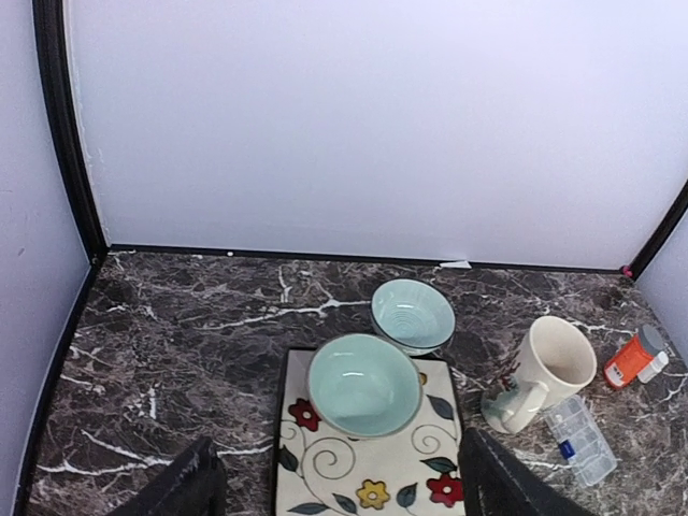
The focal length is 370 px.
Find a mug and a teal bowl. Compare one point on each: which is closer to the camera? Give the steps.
Mug: at (543, 371), depth ~ 30.9 cm
Teal bowl: at (363, 384), depth ~ 38.7 cm
Depths: 30.9 < 38.7
Answer: mug
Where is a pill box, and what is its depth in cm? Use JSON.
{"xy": [578, 439], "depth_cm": 39.0}
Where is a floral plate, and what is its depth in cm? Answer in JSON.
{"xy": [366, 473], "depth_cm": 33.6}
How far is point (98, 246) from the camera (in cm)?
52.0
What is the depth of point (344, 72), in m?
0.415
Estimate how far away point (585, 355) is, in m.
0.337
